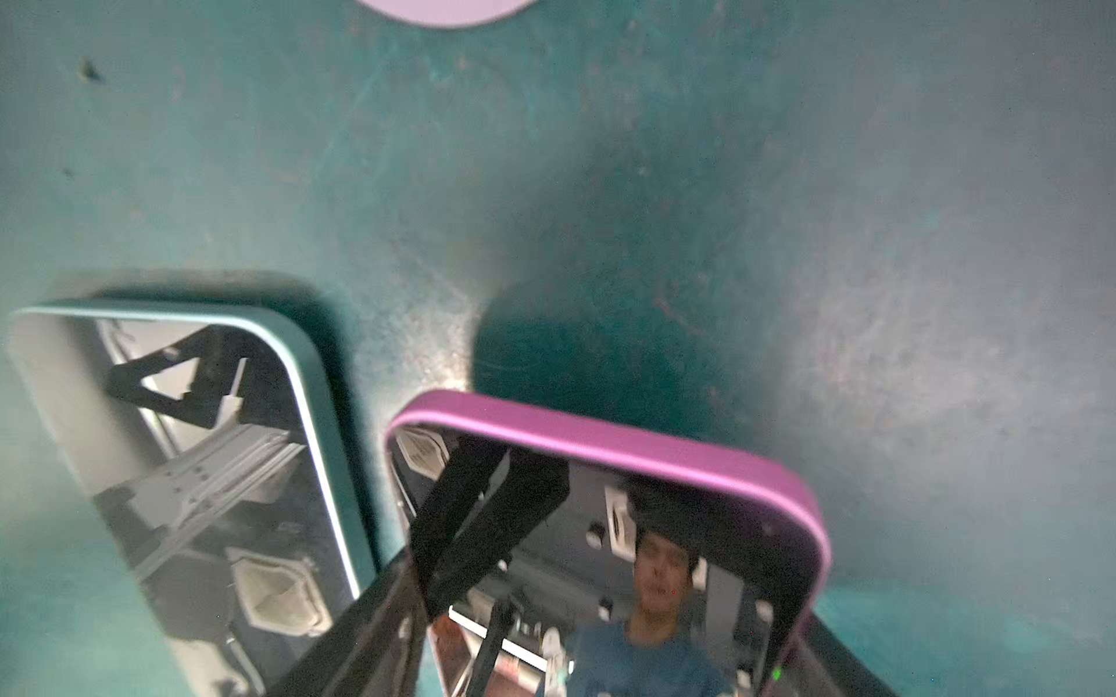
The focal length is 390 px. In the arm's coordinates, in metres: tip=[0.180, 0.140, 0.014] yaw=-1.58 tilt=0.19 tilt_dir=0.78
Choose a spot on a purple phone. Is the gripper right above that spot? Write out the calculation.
Purple phone: pixel (707, 543)
Spot straight below the gripper: (572, 559)
Error right in the image ≈ 0.024 m
Error up in the image ≈ 0.029 m
Image right, in the arm's axes = (cos(yaw), sin(yaw)) = (cos(-1.58), sin(-1.58)) = (-0.009, -1.000)
Image up, in the arm's axes = (-sin(yaw), cos(yaw)) = (1.000, -0.009)
Move = error right · image right + error up · image up = 0.024 · (-0.009, -1.000) + 0.029 · (1.000, -0.009) = (0.029, -0.024) m
Target = tip + move = (0.180, 0.140) + (0.029, -0.024) = (0.209, 0.116) m
Length of the move = √(0.029² + (-0.024)²) = 0.038 m
Lined up (within 0.02 m)? 0.038 ≥ 0.02, so no
